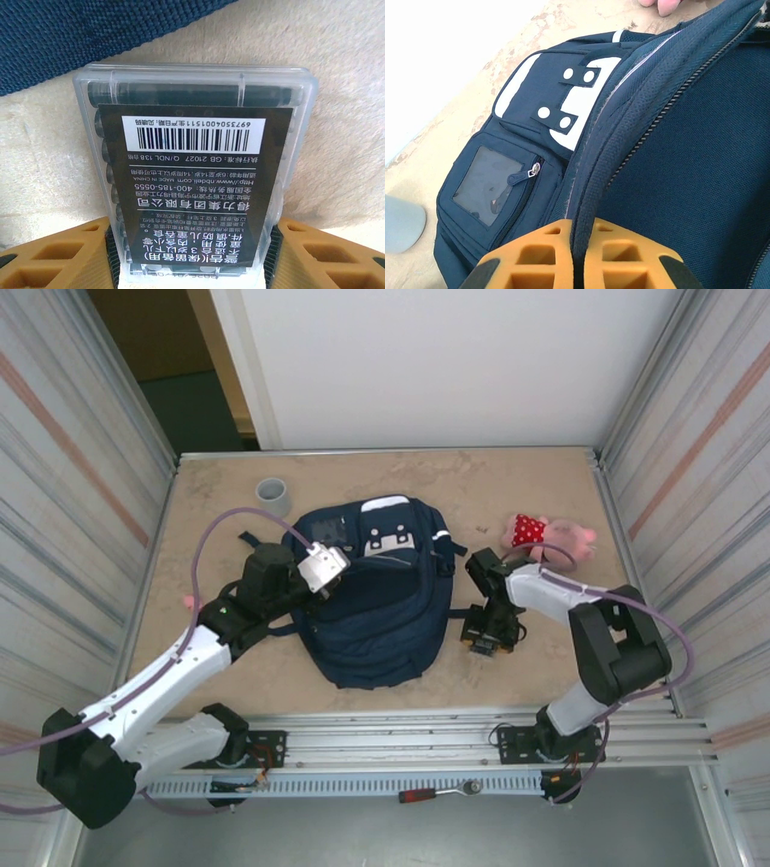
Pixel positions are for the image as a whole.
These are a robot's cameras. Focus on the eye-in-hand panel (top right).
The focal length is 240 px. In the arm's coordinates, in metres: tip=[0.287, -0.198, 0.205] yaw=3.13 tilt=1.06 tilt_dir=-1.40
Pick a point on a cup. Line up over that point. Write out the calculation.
Cup: at (400, 223)
Where the gripper would land: (639, 273)
Error right in the image ≈ -0.323 m
Error up in the image ≈ 0.067 m
Image right, in the arm's axes = (cos(yaw), sin(yaw)) = (cos(3.13), sin(3.13)) = (-1.000, 0.012)
Image up, in the arm's axes = (-sin(yaw), cos(yaw)) = (-0.012, -1.000)
Move = error right × image right + error up × image up = -0.323 × (-1.000, 0.012) + 0.067 × (-0.012, -1.000) = (0.322, -0.071) m
Goal = tip + move = (0.287, -0.198) + (0.322, -0.071) = (0.609, -0.269) m
Length of the move = √(0.322² + (-0.071)²) = 0.330 m
Lined up to begin with (within 0.02 m)? 0.330 ≥ 0.02, so no
